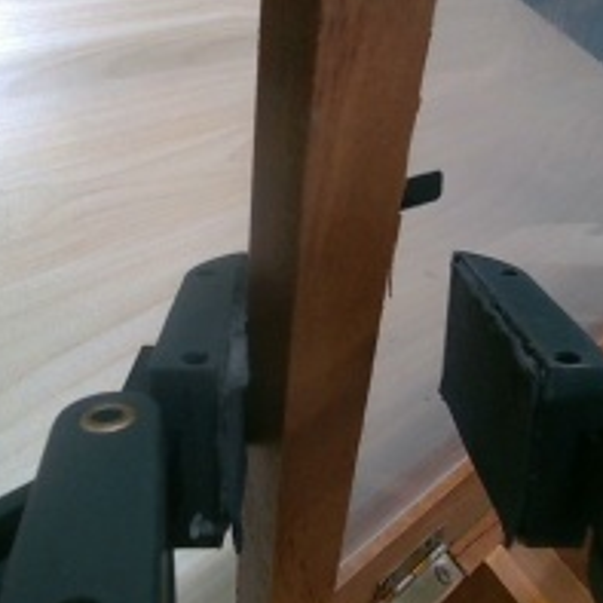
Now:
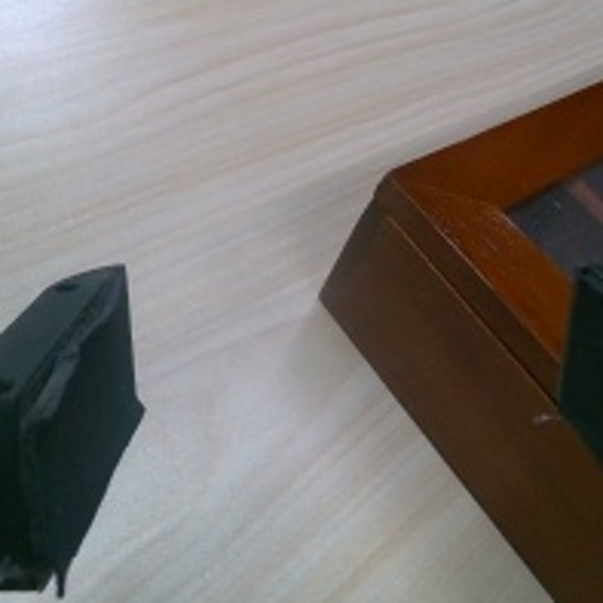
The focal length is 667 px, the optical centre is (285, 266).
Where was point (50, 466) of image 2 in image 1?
on the gripper
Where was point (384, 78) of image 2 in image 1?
hidden
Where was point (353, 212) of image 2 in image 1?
hidden
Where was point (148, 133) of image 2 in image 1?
[23, 437]
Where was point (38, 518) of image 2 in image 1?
on the gripper
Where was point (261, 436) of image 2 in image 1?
out of view
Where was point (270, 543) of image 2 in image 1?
out of view
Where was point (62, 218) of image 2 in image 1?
out of view
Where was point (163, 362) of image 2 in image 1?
out of view
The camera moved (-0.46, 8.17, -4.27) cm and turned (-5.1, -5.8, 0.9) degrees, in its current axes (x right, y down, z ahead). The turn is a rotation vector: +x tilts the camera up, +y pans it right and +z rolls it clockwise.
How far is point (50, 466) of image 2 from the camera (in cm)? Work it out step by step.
Match in image 1: it moves with the camera, so can't triangulate
Depth ≈ 7.0 cm
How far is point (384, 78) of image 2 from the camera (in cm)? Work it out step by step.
Match in image 1: hidden, so can't triangulate
Depth ≈ 30.0 cm
